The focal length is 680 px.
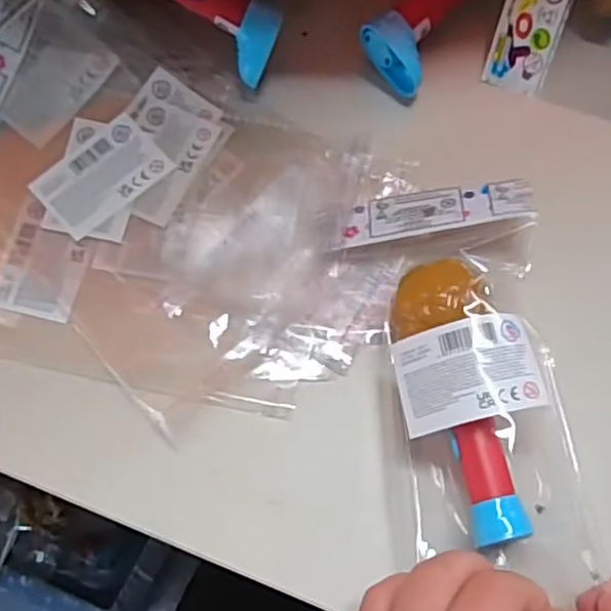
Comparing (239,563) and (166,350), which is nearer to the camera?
(239,563)

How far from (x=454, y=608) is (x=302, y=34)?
11.67 inches

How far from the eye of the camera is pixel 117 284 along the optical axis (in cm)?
33.2

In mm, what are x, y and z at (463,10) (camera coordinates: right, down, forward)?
(83, -148, 364)

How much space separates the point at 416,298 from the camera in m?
0.28

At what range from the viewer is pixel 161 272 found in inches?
13.13

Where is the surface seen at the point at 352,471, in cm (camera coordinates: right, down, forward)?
(2.1, 7.4, 29.4)

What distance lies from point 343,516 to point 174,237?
154 millimetres

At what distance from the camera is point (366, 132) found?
34.9 cm

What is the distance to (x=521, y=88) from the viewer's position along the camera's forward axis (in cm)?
36.0

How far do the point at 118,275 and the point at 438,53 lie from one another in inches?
7.69

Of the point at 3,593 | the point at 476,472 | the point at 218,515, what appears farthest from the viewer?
the point at 3,593

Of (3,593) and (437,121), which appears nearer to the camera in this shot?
(437,121)

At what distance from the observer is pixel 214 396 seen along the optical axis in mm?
308

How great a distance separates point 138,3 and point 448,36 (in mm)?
152

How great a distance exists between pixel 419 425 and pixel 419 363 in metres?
0.03

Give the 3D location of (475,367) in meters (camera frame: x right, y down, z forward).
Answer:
(0.067, 0.025, 0.260)

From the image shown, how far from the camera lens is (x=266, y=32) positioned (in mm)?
346

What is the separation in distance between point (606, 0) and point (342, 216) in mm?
175

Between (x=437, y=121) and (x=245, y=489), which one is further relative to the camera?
(x=437, y=121)

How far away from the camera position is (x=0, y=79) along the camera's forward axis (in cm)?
36.4

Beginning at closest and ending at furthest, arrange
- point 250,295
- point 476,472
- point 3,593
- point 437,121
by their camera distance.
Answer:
point 476,472 → point 250,295 → point 437,121 → point 3,593

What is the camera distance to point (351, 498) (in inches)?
11.39
